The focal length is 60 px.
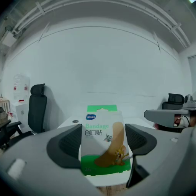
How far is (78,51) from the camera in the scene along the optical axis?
0.616m

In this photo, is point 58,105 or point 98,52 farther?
point 58,105

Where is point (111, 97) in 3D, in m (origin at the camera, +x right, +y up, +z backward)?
(0.158, 0.007, -0.658)

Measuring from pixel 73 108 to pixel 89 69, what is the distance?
1.649 ft

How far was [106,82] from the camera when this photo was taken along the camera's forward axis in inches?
25.44

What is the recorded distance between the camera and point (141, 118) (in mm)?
668

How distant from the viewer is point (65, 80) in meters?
0.653

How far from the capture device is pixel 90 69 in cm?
63.7

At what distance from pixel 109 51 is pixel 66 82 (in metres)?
0.677

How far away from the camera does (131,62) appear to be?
612mm

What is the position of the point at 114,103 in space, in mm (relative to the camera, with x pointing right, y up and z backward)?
(192, -67, -662)

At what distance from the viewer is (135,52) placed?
23.39 inches

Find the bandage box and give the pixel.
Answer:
[104, 147]

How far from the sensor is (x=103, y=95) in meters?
0.659

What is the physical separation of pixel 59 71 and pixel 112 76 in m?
0.683

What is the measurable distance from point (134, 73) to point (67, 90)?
0.881 meters
